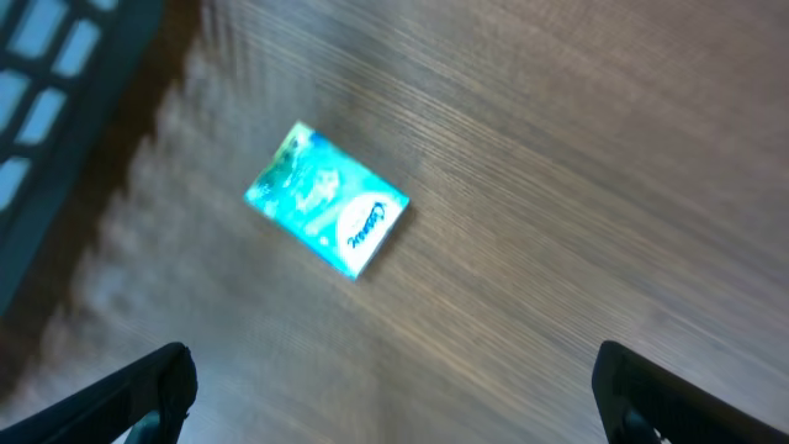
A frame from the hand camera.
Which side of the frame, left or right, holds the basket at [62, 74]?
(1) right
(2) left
2
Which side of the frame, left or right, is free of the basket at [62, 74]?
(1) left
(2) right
2
